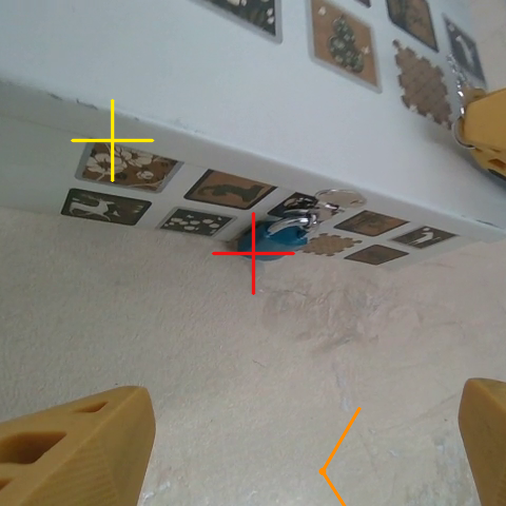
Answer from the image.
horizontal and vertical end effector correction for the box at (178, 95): left 3.5 cm, then up 6.1 cm
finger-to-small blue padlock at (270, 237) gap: 9.8 cm
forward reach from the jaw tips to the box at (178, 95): 5.2 cm
